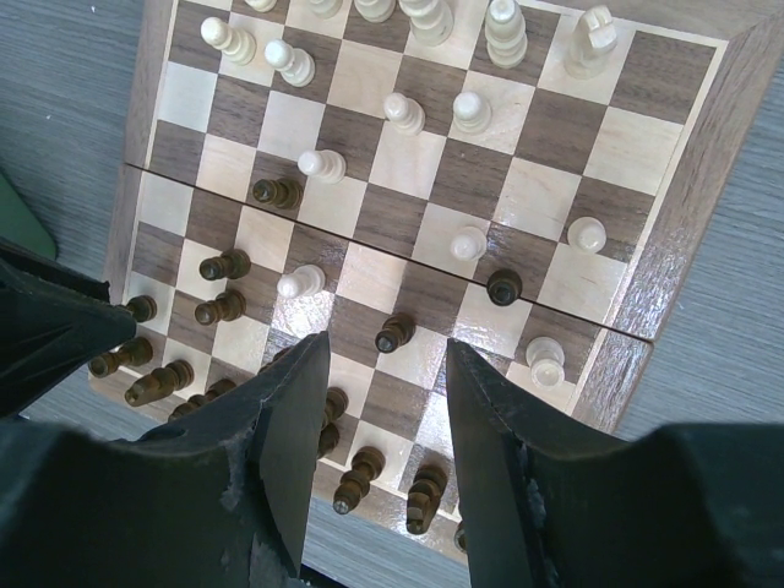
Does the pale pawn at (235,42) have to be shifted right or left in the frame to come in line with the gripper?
right
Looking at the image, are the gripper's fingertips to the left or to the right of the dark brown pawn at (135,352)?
right
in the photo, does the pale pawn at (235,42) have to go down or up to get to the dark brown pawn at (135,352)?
down
